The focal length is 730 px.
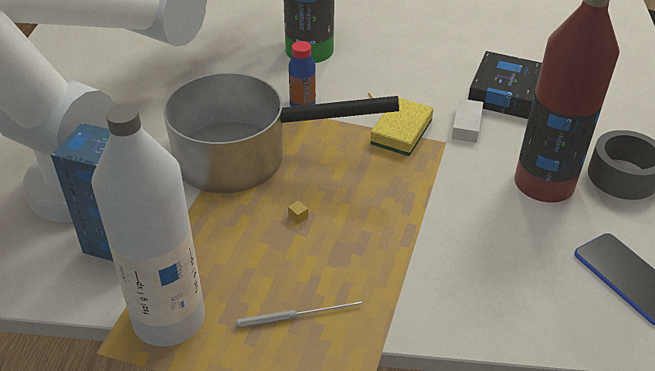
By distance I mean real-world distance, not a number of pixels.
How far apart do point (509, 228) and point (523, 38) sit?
0.51 meters

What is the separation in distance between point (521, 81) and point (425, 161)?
0.779 feet

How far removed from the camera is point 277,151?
1.07m

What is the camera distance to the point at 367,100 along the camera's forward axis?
40.41 inches

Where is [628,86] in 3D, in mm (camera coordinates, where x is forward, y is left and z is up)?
(1259, -518, 171)

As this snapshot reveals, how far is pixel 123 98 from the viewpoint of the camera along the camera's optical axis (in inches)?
48.13

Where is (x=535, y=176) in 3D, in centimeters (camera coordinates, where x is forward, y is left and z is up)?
(102.7, -29.2, 1.2)

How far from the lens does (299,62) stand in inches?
44.91

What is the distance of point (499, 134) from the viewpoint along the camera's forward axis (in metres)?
1.16

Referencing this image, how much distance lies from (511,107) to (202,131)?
498 mm

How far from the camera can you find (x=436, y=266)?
37.72 inches

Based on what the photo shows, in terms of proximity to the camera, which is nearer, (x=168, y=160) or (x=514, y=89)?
(x=168, y=160)

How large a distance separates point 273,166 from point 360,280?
0.772ft

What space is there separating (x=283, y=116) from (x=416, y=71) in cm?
34.4

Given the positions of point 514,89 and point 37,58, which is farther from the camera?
point 514,89

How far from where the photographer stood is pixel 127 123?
0.68 metres

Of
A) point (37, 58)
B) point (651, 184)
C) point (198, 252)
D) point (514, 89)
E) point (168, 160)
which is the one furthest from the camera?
point (514, 89)

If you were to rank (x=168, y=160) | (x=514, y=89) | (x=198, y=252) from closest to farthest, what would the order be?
(x=168, y=160) → (x=198, y=252) → (x=514, y=89)

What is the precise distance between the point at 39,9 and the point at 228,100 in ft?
1.15

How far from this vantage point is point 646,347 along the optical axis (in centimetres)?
86.8

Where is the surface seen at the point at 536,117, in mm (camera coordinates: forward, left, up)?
(980, -280, 91)

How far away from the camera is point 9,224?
1.01 m

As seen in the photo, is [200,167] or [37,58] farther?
[200,167]
